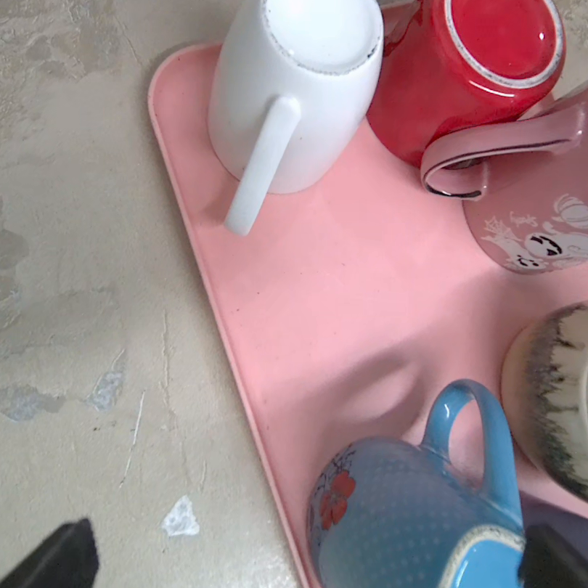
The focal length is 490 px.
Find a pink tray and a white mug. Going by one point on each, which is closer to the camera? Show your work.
Pink tray: pixel (361, 302), depth ≈ 28.6 cm
White mug: pixel (303, 42), depth ≈ 19.6 cm
Compare the depths: 19.6 < 28.6
Closer to the camera: white mug
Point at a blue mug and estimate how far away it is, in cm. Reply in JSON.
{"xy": [415, 541], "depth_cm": 17.8}
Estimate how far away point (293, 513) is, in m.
0.251
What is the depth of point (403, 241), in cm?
30.2
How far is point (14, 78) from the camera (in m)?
0.268
